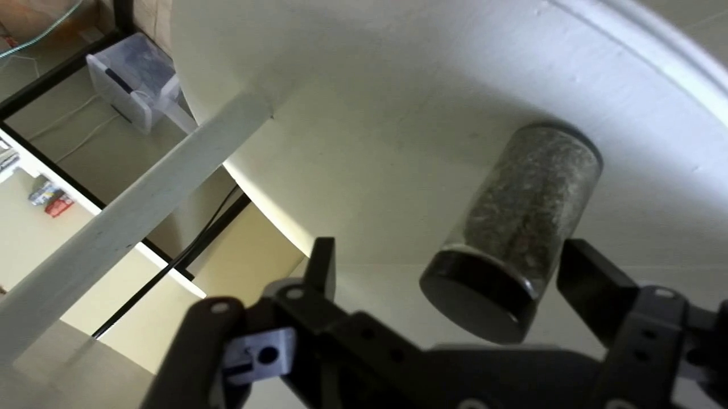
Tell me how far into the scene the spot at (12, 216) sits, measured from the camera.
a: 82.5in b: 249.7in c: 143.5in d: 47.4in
a
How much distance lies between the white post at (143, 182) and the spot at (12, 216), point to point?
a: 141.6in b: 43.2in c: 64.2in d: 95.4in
d
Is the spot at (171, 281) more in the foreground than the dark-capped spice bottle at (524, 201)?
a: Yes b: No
b
